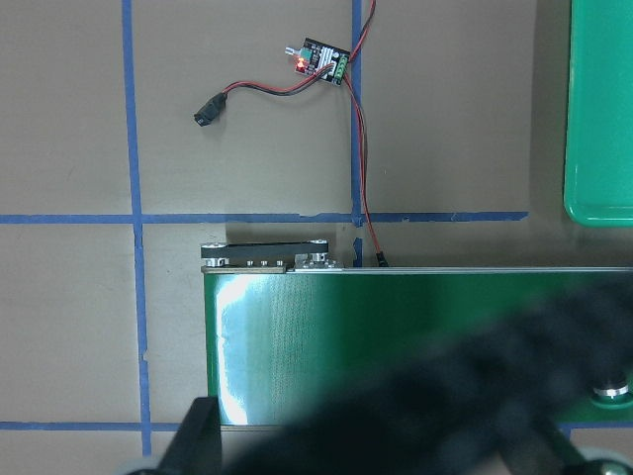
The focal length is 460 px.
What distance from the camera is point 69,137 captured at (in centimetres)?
49.4

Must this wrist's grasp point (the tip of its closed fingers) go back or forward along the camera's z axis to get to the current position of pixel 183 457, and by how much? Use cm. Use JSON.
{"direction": "back", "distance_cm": 4.9}

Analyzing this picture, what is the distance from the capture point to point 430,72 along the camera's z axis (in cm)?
48.5

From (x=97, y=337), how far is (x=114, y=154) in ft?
0.674

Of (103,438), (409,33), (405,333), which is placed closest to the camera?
(405,333)

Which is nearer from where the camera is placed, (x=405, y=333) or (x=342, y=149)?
(x=405, y=333)

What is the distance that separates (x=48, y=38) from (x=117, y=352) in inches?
13.70

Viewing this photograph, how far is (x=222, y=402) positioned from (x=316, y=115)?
1.011ft

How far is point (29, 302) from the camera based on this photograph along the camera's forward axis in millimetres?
513

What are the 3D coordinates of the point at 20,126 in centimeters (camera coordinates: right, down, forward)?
(-32.3, -12.2, 49.4)

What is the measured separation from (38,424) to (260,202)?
0.365 m

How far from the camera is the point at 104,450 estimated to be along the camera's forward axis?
529 millimetres

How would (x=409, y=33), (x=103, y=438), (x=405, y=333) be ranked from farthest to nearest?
(x=103, y=438)
(x=409, y=33)
(x=405, y=333)

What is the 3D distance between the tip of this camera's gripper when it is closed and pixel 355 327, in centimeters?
28.1

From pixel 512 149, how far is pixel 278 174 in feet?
0.831

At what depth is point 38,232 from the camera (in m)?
0.505

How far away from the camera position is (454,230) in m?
0.501

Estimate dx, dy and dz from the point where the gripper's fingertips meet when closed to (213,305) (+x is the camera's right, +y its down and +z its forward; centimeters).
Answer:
(-11.4, 0.6, 27.9)

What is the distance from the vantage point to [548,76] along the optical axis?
485 millimetres

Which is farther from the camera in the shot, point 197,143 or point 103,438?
point 103,438

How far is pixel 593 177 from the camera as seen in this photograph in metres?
0.492

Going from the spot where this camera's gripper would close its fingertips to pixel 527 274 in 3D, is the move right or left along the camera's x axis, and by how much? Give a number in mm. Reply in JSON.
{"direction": "right", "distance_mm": 184}

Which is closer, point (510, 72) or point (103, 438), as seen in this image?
point (510, 72)

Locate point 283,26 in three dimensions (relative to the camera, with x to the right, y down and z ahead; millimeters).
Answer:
(-38, -224, 481)

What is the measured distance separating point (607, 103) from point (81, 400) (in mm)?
666

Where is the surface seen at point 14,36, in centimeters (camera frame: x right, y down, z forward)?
(-32.4, -21.6, 48.4)

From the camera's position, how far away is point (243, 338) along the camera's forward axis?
1.449 ft
